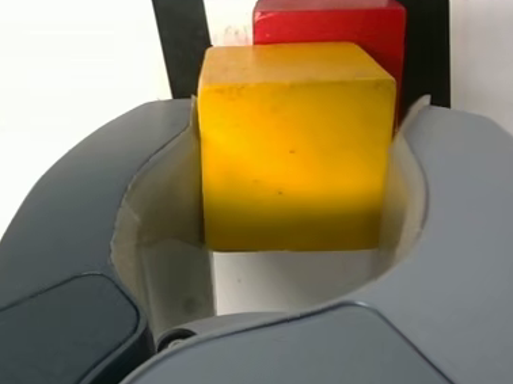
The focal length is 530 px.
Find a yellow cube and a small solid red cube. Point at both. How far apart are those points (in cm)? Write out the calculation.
Yellow cube: pixel (296, 118), depth ~ 10.3 cm
Small solid red cube: pixel (368, 21), depth ~ 13.7 cm
Difference in the image plane ~ 3.7 cm
Depth difference = 13.7 - 10.3 = 3.4 cm
Total distance = sqrt(difference in the image plane**2 + depth difference**2) = sqrt(3.7**2 + 3.4**2) = 5.0 cm
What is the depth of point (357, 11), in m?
0.136
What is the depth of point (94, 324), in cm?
6.8
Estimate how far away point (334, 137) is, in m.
0.103
